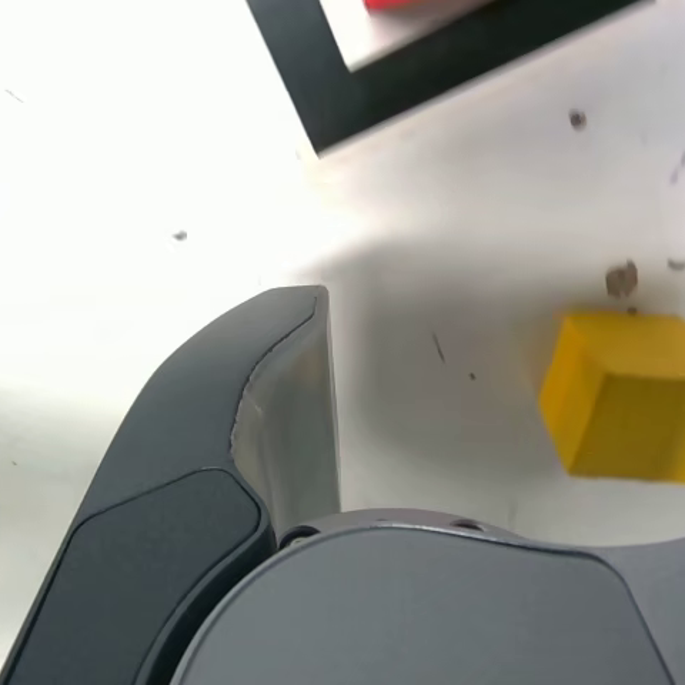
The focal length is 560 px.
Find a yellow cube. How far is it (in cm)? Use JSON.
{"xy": [640, 398], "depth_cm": 15.9}
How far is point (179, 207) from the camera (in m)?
0.18
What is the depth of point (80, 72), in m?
0.16
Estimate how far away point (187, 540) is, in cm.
6.7
